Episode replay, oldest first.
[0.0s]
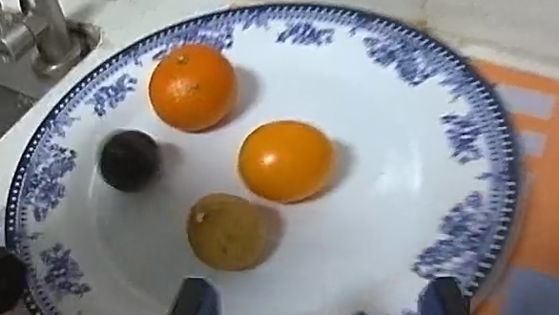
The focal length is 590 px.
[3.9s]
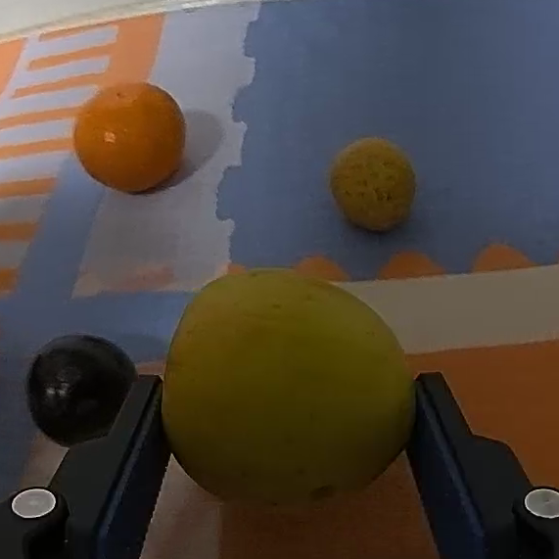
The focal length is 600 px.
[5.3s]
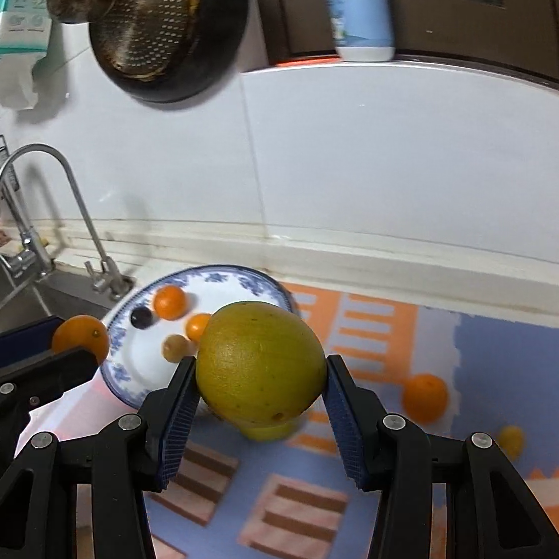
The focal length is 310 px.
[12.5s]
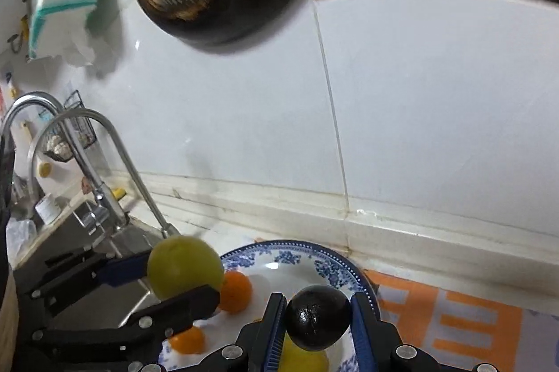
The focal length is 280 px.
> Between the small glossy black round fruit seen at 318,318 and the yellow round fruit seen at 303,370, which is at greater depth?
yellow round fruit
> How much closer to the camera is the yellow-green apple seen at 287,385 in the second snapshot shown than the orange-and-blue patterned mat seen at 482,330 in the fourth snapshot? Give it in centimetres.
9.9
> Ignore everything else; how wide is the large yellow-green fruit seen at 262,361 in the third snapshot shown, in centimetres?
4.6
